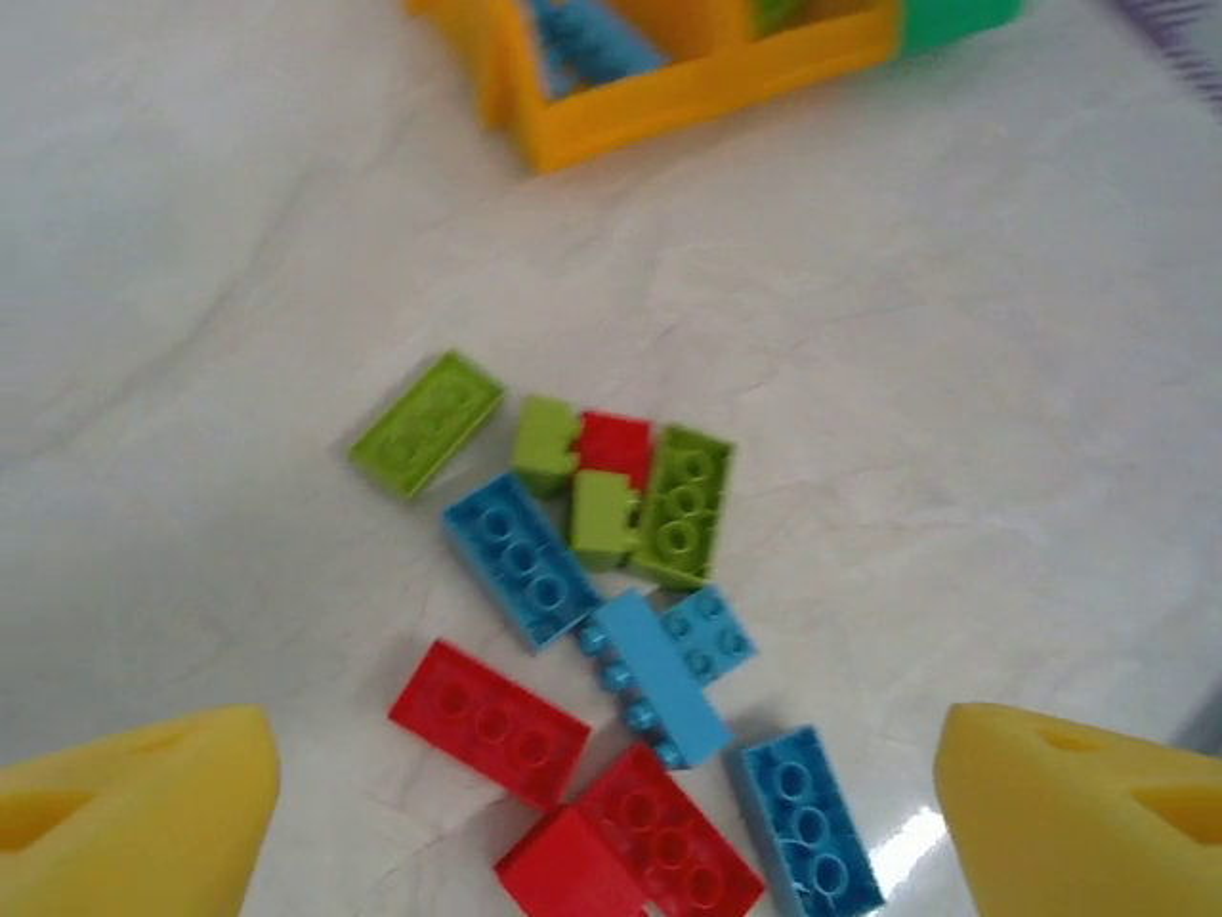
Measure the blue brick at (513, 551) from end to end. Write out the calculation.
True size ≈ 6.4 cm
Opposite edges: (472, 493), (569, 630)
Apparent size = √((569 − 472)² + (630 − 493)²) = 168 px
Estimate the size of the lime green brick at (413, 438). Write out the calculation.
True size ≈ 6.6 cm
Opposite edges: (374, 480), (481, 368)
Apparent size = √((481 − 374)² + (480 − 368)²) = 155 px
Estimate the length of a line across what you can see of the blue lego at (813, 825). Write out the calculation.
True size ≈ 3.5 cm
Opposite edges: (756, 846), (848, 813)
Apparent size = √((848 − 756)² + (846 − 813)²) = 98 px
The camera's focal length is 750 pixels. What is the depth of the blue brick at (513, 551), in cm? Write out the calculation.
Distance from the camera = focal length × true size / apparent size = 750 × 6.4 / 168 = 28.6 cm
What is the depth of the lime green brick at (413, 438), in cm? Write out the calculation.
Distance from the camera = focal length × true size / apparent size = 750 × 6.6 / 155 = 31.9 cm
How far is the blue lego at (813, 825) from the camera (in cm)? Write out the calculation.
Distance from the camera = focal length × true size / apparent size = 750 × 3.5 / 98 = 26.8 cm
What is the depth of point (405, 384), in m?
0.323
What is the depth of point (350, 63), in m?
0.389
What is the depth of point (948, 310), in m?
0.405
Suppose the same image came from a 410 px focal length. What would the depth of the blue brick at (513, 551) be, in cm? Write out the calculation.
Distance from the camera = focal length × true size / apparent size = 410 × 6.4 / 168 = 15.6 cm
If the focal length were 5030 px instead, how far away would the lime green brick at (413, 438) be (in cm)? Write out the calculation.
Distance from the camera = focal length × true size / apparent size = 5030 × 6.6 / 155 = 214.2 cm
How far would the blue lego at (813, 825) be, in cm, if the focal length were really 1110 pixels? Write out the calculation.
Distance from the camera = focal length × true size / apparent size = 1110 × 3.5 / 98 = 39.6 cm
